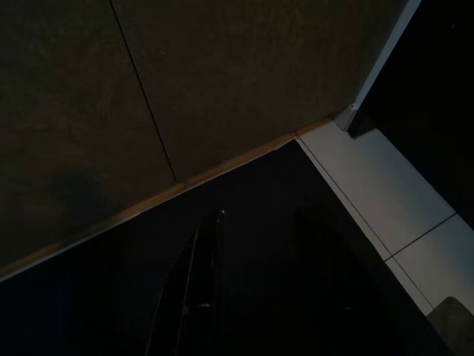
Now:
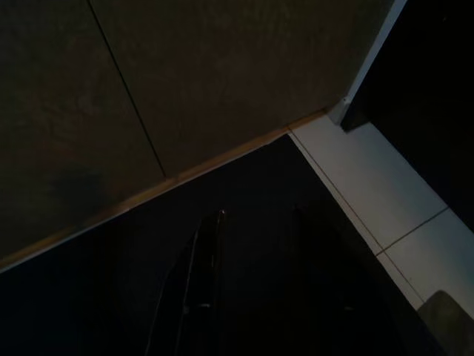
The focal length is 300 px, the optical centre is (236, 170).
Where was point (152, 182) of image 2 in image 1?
[162, 186]
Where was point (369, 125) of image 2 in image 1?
[376, 132]
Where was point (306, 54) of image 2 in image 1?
[317, 61]
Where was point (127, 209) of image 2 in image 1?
[137, 213]
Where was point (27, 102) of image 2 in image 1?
[48, 106]
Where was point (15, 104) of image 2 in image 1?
[37, 108]
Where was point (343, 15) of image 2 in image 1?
[353, 23]
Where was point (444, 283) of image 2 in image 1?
[453, 289]
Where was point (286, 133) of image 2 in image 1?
[293, 139]
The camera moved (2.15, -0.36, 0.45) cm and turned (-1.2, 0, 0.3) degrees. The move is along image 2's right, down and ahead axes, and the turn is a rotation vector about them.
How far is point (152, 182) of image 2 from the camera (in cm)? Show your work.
Same point in image 1: (162, 186)
Lens distortion: small
With the camera's turn undone = (162, 186) rotated by (1.2, 0, -0.3) degrees = (162, 180)
Parallax in x = 162 - 152 = 10 px
Pixels from centre = 162 - 236 = -74 px
Depth = (focal length · move right - pixels from centre · move ahead) / parallax = (300 · 2.15 - (-74) · 0.45) / 10 = (645 - (-33.3)) / 10 = 678.3 / 10 = 67.8 cm
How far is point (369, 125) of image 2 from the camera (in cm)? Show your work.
Same point in image 1: (376, 132)
Lens distortion: small
With the camera's turn undone = (376, 132) rotated by (1.2, 0, -0.3) degrees = (376, 125)
Parallax in x = 376 - 369 = 7 px, too small to triangulate
Depth by eye ≈ 89.1 cm
